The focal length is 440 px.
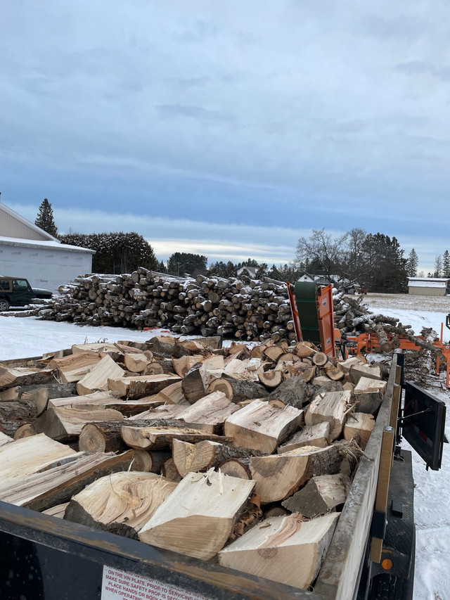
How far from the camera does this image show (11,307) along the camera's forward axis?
19.7 metres

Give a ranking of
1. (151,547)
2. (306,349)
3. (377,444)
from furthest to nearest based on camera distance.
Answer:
(306,349) > (377,444) > (151,547)

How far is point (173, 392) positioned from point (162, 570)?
8.05 feet

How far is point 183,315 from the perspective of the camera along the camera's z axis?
14211 mm

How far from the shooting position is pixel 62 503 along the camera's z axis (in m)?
1.76

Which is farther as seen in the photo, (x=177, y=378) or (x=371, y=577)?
(x=177, y=378)

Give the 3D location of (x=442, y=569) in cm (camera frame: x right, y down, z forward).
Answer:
(164, 203, 334)

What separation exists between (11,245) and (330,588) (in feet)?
88.9

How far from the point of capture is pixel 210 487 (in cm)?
168

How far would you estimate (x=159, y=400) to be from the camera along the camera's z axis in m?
3.36

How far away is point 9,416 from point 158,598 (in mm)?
2342

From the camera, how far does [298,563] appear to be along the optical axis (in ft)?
4.14

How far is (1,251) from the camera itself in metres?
24.7

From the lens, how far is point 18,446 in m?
2.24

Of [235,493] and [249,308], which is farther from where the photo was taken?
[249,308]

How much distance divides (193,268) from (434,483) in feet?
180

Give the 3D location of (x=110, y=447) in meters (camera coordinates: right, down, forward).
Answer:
(-0.57, 0.73, 2.21)

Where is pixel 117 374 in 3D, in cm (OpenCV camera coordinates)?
(-95, 65, 389)

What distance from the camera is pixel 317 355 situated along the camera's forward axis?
196 inches

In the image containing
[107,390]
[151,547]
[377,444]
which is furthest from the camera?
[107,390]

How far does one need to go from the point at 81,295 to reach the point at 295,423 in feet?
47.9

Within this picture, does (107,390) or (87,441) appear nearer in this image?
(87,441)

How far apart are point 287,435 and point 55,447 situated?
1.29 meters
